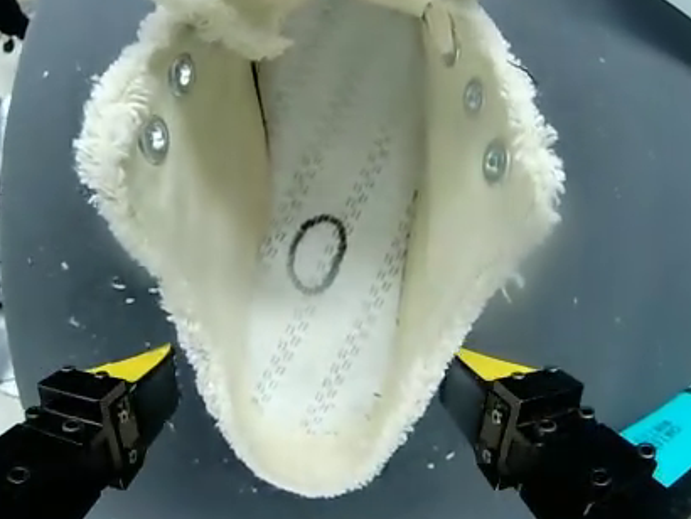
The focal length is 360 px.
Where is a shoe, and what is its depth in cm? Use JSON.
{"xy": [314, 145], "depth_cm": 15.2}
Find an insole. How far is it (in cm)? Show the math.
Pixel: (342, 95)
Edge pixels: (272, 210), (411, 217)
Apparent span = sqrt((411 - 272)**2 + (217 - 210)**2) = 139 px
Actual span ~ 5.9 cm
Distance = focal length * actual span / apparent span = 360 * 5.9 / 139 = 15.3 cm
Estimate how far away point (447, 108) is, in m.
0.091
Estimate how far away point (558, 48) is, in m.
0.160
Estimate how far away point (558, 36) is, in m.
0.160
